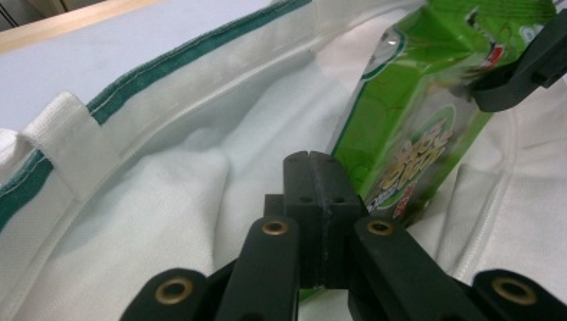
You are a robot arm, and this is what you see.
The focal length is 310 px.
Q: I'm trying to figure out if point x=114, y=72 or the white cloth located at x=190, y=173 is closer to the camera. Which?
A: The white cloth located at x=190, y=173.
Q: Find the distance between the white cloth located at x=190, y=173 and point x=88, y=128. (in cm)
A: 5.1 cm.
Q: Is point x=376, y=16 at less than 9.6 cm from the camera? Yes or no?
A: No.
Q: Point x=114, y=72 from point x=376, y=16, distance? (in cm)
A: 22.0 cm.
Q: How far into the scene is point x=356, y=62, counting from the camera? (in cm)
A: 22.0 cm.
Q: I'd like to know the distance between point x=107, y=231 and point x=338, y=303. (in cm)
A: 9.6 cm.
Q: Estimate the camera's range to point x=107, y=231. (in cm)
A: 12.6 cm.
